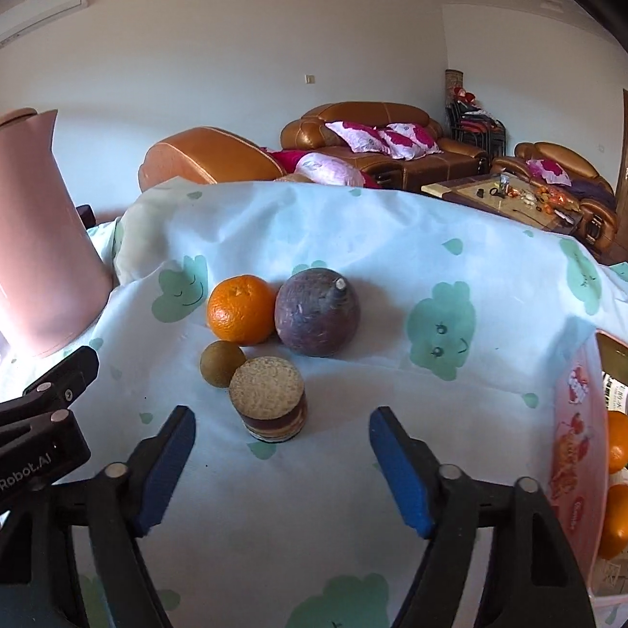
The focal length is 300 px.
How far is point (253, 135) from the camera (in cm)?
202.8
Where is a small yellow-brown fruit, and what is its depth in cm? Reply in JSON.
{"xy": [222, 358], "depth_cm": 16.0}
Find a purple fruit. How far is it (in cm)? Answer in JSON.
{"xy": [316, 308], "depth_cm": 15.1}
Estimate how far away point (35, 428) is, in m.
0.067
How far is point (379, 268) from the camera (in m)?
0.182
